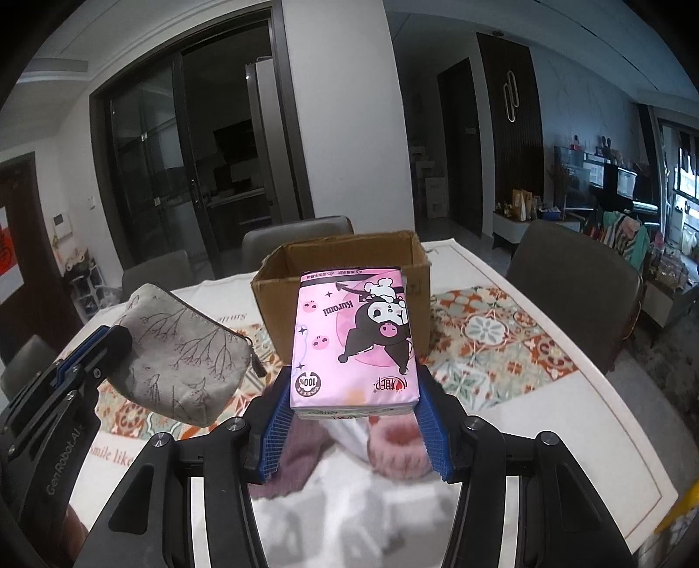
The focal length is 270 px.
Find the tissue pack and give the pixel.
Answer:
[354,339]

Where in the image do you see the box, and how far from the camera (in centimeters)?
[341, 280], 12.9 centimeters

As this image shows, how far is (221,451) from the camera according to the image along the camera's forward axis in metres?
0.062

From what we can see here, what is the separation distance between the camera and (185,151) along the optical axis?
48.89 inches

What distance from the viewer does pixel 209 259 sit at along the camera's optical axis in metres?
1.646

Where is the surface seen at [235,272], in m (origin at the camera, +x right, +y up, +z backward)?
(-1.312, 0.318, -2.777)

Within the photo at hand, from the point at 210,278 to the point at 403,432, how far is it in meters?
1.862

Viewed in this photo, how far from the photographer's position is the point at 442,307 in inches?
18.89

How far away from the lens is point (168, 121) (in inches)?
44.14

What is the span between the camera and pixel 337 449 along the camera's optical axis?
27.3 cm

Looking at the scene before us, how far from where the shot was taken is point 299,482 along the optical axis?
0.236 meters

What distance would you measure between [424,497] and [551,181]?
306.2 cm

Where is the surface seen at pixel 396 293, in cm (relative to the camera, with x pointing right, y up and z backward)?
(2.0, 0.4, -12.4)

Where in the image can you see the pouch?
(179, 354)

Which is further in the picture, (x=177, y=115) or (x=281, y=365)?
(x=177, y=115)

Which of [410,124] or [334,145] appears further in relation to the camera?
[410,124]

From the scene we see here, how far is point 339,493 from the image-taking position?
224 millimetres

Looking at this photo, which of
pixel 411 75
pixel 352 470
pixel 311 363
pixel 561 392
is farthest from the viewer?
pixel 411 75

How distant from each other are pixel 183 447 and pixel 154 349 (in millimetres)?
92

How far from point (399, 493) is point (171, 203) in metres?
1.938
